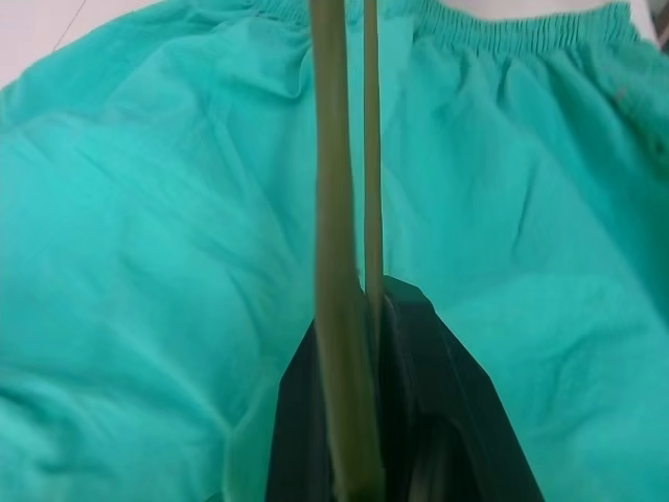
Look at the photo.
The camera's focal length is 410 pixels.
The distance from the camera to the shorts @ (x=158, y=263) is 0.175 m.
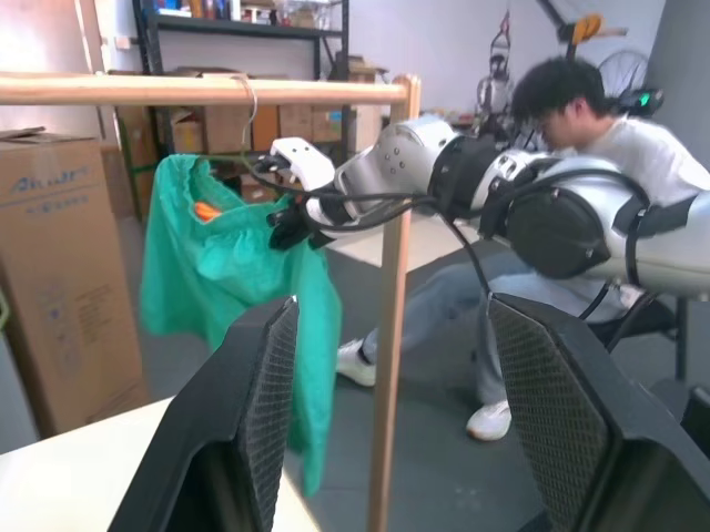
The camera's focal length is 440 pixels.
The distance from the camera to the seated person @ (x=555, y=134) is 1.000 m.
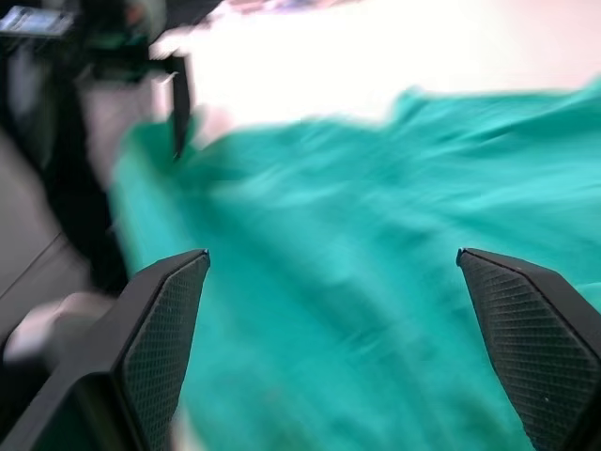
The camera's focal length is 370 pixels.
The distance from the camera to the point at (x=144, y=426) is 0.063 m.
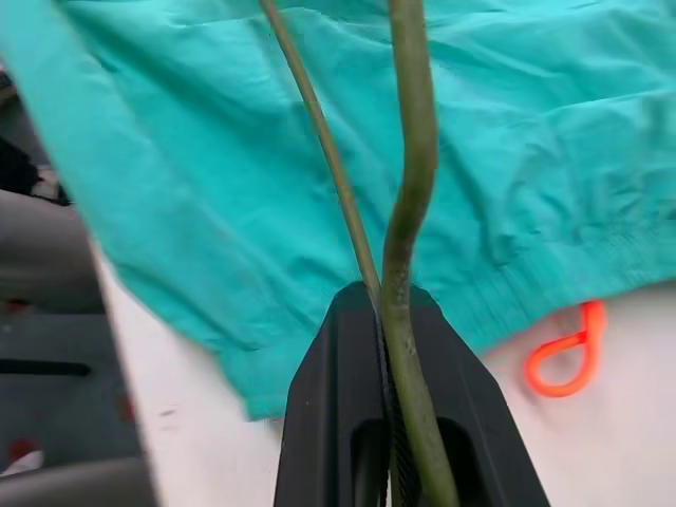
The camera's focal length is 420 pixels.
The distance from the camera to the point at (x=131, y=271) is 0.154 m.
